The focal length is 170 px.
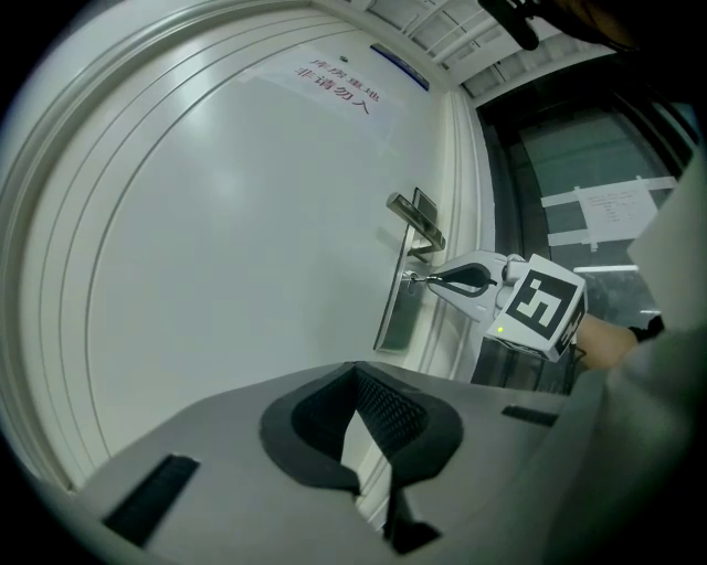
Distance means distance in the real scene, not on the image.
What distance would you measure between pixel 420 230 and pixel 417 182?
168 millimetres

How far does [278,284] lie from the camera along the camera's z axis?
0.655 ft

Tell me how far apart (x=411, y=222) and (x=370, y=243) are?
0.072m

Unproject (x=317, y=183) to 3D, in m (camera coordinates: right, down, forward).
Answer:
(-0.055, -0.143, 0.223)

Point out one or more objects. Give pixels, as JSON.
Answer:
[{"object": "paper notice", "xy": [340, 85]}]

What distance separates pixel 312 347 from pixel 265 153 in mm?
282

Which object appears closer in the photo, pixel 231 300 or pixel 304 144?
pixel 231 300

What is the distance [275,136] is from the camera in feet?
0.623

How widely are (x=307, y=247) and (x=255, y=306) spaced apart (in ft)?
0.330

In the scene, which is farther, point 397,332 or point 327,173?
point 397,332

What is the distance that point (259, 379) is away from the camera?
7.18 inches

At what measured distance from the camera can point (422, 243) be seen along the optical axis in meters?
0.289

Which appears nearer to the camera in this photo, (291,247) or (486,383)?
(291,247)

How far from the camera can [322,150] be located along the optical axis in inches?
8.86

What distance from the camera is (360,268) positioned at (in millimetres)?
254

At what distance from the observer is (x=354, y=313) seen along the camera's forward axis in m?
0.248

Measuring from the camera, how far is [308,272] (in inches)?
8.58

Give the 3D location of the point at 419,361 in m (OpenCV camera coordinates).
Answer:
(0.119, 0.151, 0.280)
